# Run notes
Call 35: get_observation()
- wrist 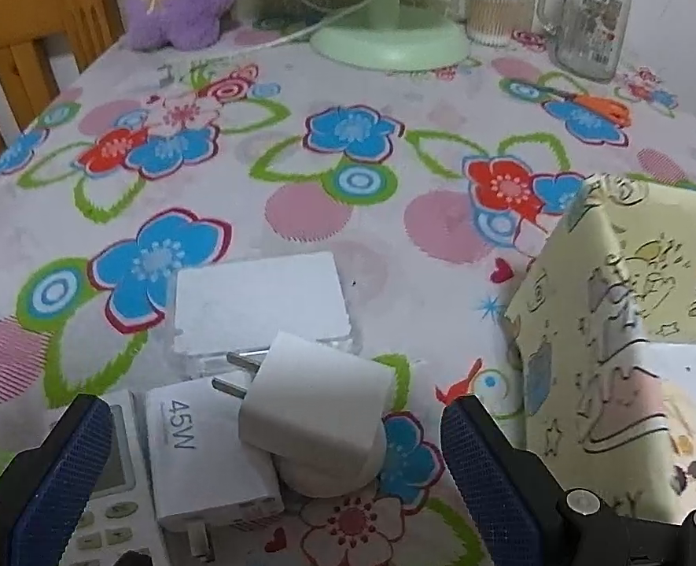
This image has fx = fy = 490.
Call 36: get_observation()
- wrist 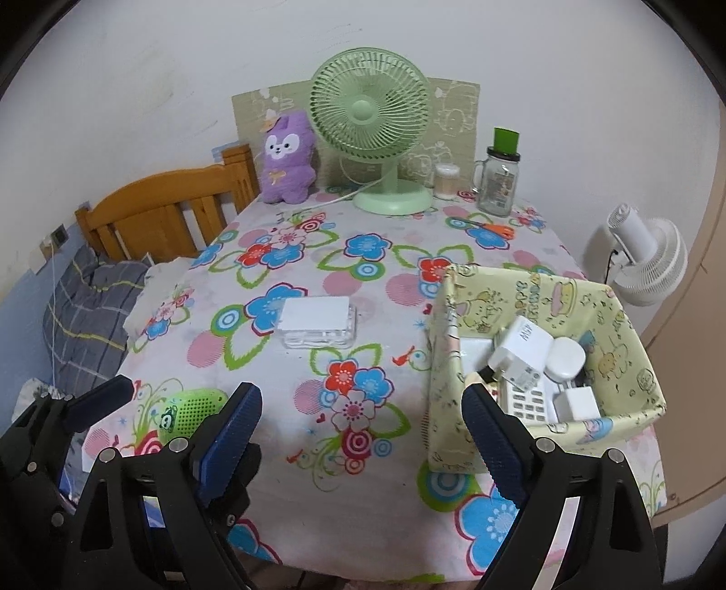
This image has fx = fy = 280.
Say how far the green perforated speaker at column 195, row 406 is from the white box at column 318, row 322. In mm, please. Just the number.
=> 164
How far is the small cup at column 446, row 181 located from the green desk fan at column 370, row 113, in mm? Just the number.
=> 264
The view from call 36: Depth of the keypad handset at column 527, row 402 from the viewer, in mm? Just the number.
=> 200
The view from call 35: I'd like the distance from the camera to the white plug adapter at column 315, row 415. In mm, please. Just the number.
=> 157
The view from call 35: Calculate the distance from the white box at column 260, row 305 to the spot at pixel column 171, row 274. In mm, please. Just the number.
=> 78
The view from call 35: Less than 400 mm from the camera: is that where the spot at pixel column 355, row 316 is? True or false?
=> true
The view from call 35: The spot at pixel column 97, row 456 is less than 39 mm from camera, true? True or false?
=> false
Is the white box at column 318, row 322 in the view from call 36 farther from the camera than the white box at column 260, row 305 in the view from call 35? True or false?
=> true
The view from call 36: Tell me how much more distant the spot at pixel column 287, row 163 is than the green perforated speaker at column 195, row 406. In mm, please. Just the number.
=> 297
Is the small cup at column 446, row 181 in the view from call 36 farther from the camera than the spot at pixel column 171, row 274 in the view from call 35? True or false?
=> true
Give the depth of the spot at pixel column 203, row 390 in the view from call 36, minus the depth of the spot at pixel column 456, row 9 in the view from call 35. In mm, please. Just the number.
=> -288
